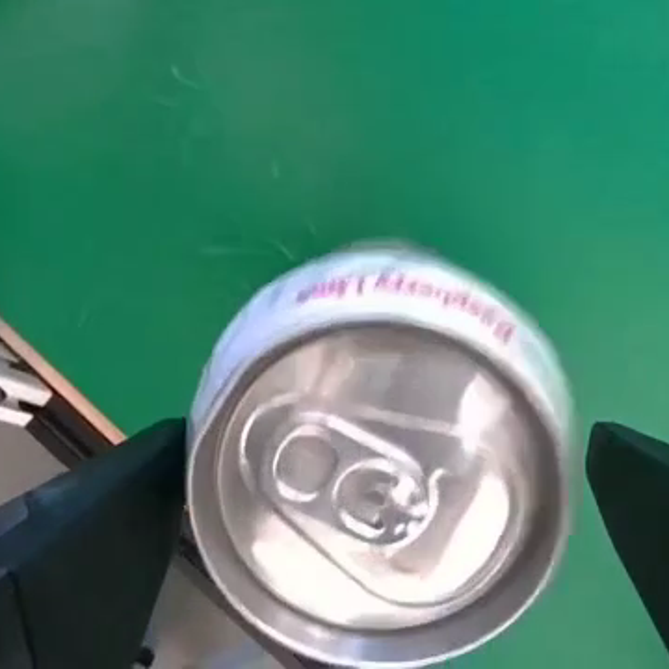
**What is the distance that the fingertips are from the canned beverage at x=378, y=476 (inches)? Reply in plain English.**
The Euclidean distance from the gripper fingertips to the canned beverage at x=378, y=476 is 0.7 inches.

